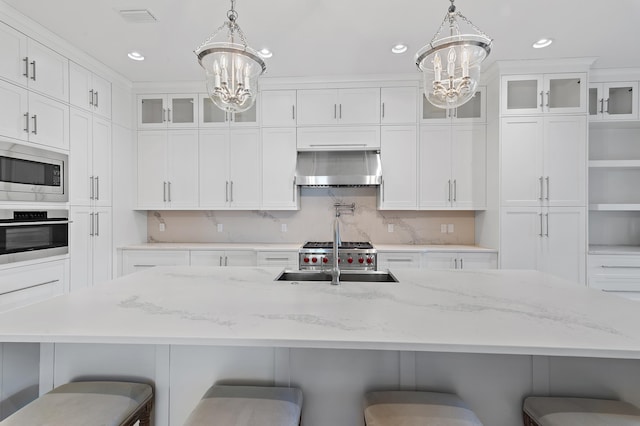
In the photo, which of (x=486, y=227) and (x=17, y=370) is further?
(x=486, y=227)

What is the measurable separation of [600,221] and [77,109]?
18.4ft

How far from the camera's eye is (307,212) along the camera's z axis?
394 centimetres

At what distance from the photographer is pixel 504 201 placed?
3.18 m

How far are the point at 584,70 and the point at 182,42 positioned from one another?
383 centimetres

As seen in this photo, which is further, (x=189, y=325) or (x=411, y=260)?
(x=411, y=260)

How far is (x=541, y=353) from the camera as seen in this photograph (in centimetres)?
92

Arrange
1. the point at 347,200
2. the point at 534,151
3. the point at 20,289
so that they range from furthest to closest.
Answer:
the point at 347,200 > the point at 534,151 > the point at 20,289

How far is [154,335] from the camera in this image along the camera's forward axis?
3.30 ft

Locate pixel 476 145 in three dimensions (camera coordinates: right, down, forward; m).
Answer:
(1.72, -0.74, 3.48)

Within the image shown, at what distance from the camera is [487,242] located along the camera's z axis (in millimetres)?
3432

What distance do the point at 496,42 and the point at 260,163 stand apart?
258 cm

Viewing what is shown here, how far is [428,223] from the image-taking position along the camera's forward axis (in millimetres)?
3842

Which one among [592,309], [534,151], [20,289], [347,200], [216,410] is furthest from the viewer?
[347,200]

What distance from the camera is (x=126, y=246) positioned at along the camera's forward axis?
3518mm

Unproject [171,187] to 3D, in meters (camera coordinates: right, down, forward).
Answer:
(-1.75, -0.30, 3.72)

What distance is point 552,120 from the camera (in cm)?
313

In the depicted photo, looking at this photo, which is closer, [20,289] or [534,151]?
[20,289]

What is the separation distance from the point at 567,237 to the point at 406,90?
222cm

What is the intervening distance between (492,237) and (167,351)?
126 inches

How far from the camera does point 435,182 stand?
3521 millimetres

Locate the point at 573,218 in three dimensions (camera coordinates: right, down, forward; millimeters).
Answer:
(2503, 54, 3117)

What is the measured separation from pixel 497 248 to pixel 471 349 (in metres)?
2.64
